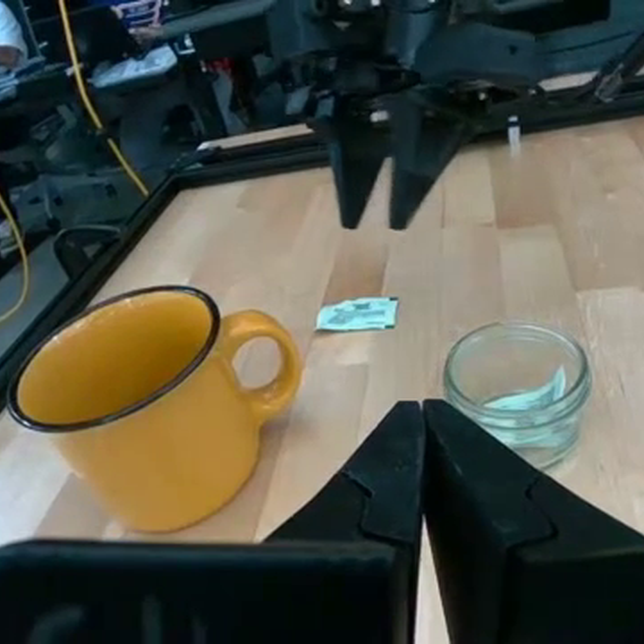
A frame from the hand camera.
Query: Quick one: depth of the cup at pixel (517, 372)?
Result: 32.6 cm.
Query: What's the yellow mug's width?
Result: 13.4 cm.
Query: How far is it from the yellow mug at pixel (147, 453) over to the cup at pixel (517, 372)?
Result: 20.1 cm.
